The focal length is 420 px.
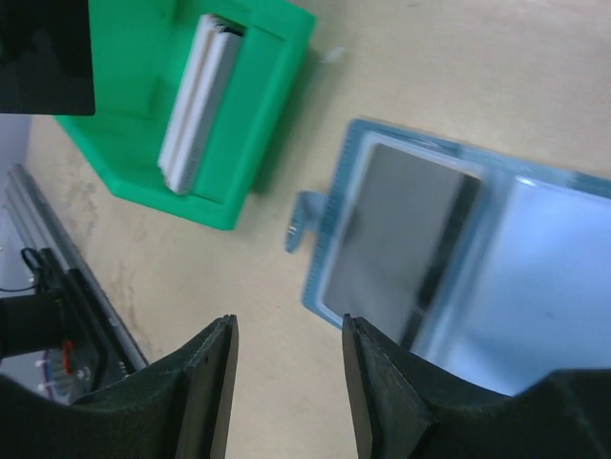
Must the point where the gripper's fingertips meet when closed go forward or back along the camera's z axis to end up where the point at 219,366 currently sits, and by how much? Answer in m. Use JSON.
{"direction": "back", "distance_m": 0.045}

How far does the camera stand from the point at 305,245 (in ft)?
0.763

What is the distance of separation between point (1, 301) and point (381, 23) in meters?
0.450

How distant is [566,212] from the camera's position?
0.465ft

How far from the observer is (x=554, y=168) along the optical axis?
0.153 meters

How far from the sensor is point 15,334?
406 mm

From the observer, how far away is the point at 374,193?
0.625 feet

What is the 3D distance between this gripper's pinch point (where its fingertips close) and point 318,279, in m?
0.074

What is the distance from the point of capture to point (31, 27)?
19.4 centimetres

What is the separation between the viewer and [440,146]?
0.178 meters

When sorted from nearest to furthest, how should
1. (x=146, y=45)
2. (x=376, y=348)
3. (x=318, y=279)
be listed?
(x=376, y=348)
(x=318, y=279)
(x=146, y=45)

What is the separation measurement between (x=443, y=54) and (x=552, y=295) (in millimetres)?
108

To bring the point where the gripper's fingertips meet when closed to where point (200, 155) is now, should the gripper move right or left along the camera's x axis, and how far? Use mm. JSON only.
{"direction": "left", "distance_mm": 50}

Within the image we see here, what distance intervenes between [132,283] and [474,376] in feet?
1.015

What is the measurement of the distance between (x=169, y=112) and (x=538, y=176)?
0.871 ft

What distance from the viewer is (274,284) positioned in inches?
9.87

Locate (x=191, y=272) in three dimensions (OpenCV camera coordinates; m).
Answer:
(-0.086, 0.032, 0.310)

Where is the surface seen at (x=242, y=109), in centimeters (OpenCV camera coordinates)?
(-3.2, -6.0, 20.8)

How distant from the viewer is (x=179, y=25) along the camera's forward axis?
0.311 meters

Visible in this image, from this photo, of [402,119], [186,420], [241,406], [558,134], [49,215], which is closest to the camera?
[186,420]

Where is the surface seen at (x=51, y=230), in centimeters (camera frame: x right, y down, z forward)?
(-31.7, 0.2, 50.4)

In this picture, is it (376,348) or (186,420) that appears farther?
(376,348)

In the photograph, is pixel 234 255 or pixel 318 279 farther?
pixel 234 255

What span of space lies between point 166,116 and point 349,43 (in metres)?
0.173

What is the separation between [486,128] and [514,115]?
1.1cm

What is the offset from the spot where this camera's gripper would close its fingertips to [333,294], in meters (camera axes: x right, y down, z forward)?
(0.019, 0.004, 0.062)

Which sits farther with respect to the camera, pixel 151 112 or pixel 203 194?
pixel 151 112
